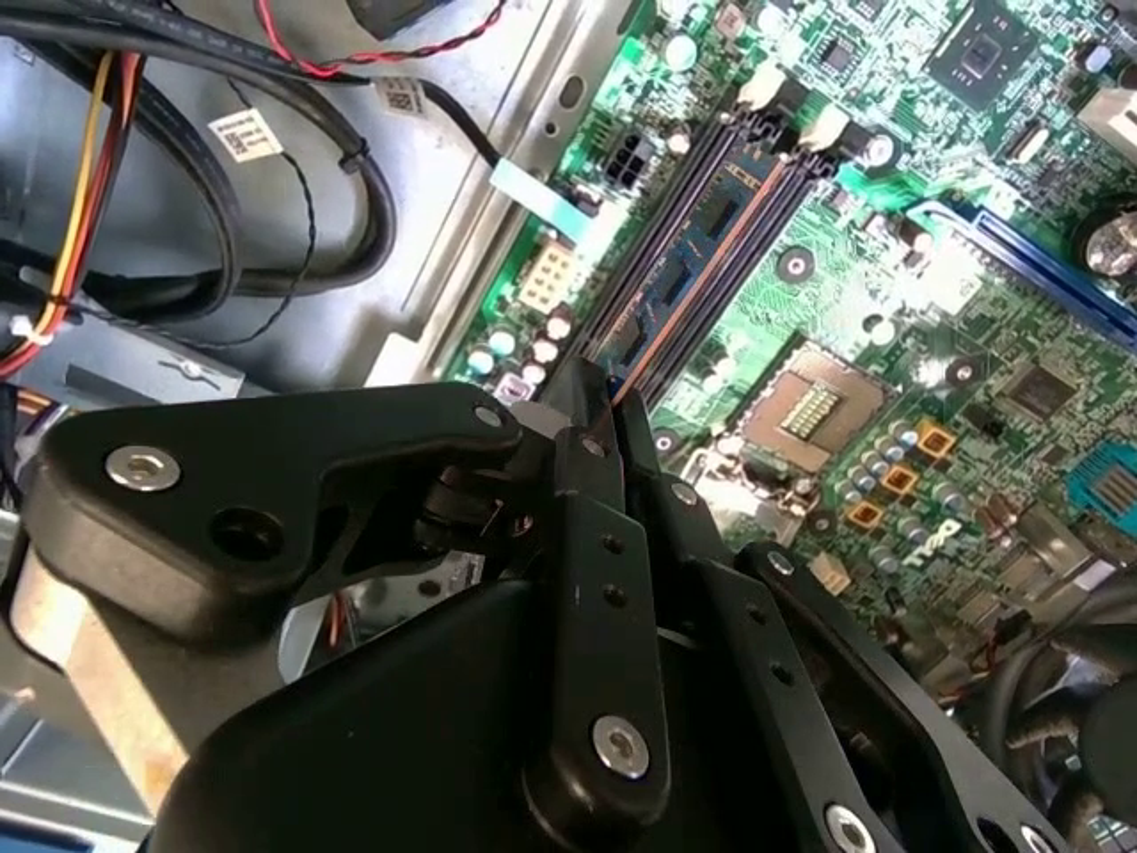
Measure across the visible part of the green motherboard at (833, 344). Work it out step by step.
Actual size: about 22.3 cm
Opposite edges: (461, 344), (1125, 344)
Apparent size = 1125 - 461 = 664 px
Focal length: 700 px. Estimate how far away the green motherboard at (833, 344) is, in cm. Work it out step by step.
Depth = focal length * actual size / apparent size = 700 * 22.3 / 664 = 23.5 cm
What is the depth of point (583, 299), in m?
0.220
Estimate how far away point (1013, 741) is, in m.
0.228
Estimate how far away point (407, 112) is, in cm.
20.9
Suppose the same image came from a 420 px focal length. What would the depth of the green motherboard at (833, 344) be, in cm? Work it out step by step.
Depth = focal length * actual size / apparent size = 420 * 22.3 / 664 = 14.1 cm
